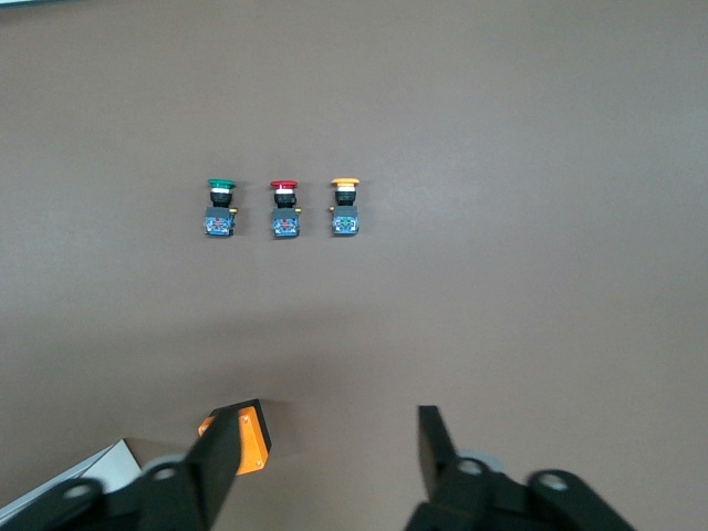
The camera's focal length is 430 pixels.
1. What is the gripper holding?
Nothing
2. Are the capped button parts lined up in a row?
Yes, they are lined up in a row.
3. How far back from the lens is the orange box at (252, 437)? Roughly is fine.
575 mm.
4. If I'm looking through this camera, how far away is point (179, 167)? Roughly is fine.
614 mm.
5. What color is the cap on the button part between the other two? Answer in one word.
Red
